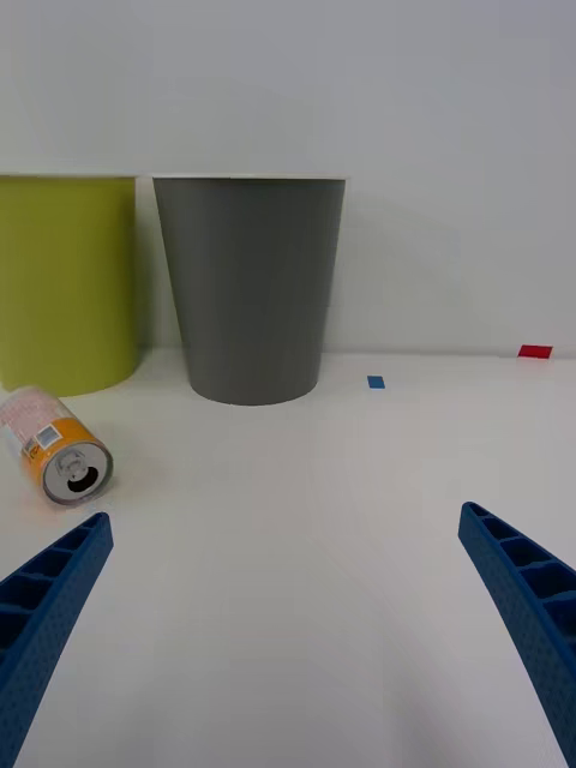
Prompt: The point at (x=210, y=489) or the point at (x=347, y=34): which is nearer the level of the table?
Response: the point at (x=210, y=489)

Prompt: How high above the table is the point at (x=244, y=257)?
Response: 15.8 cm

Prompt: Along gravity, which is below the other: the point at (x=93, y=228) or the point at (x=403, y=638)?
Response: the point at (x=403, y=638)

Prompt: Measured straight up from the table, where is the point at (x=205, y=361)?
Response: 4.6 cm

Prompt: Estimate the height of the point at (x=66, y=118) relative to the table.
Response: 29.0 cm

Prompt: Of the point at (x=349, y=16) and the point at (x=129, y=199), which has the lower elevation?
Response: the point at (x=129, y=199)

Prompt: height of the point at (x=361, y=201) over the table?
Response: 20.2 cm

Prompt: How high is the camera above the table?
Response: 22.4 cm

